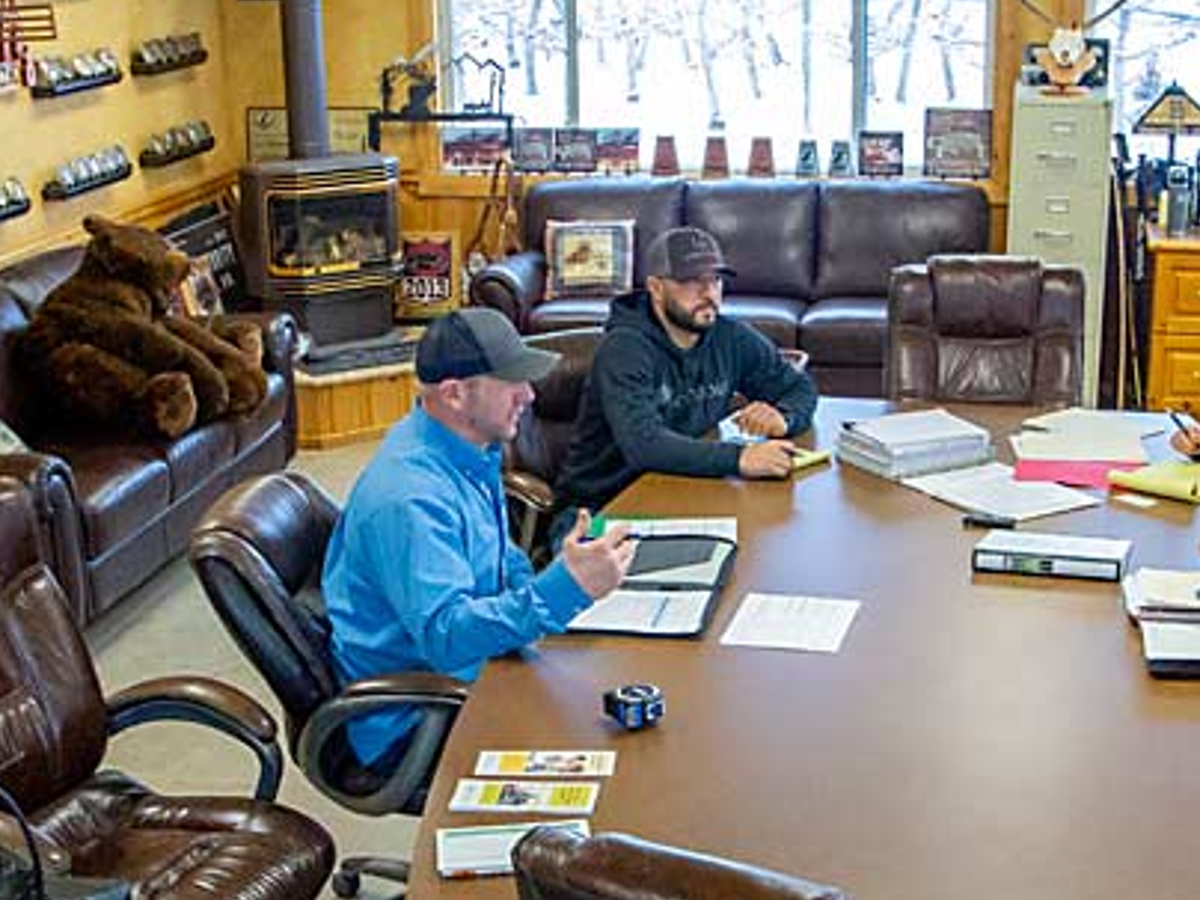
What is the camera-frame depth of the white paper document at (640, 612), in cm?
381.3
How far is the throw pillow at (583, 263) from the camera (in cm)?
806.2
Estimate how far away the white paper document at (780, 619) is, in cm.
382.4
